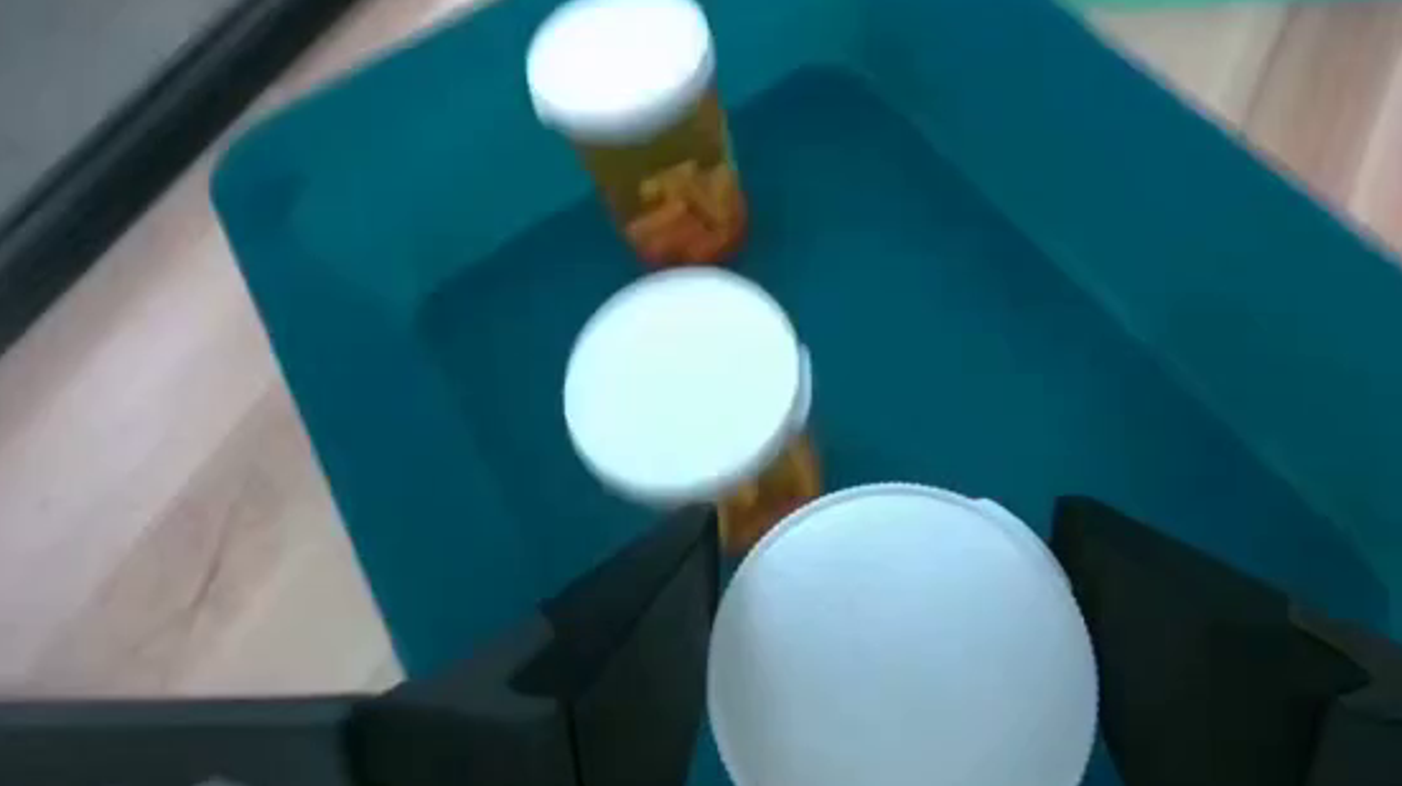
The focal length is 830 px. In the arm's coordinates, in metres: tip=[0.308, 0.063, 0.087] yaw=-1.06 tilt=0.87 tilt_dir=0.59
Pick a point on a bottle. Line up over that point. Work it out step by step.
Bottle: pixel (902, 660)
Going straight down, the gripper lands at: (882, 536)
Error right in the image ≈ 0.001 m
Error up in the image ≈ -0.018 m
Image right, in the arm's axes = (cos(yaw), sin(yaw)) = (cos(-1.06), sin(-1.06)) = (0.489, -0.872)
Image up, in the arm's axes = (-sin(yaw), cos(yaw)) = (0.872, 0.489)
Move = error right × image right + error up × image up = 0.001 × (0.489, -0.872) + (-0.018) × (0.872, 0.489) = (-0.015, -0.010) m
New position = tip + move = (0.308, 0.063) + (-0.015, -0.010) = (0.293, 0.053) m
Length of the move = √((-0.015)² + (-0.010)²) = 0.018 m
Already lined up (within 0.02 m)? 0.018 < 0.02, so yes
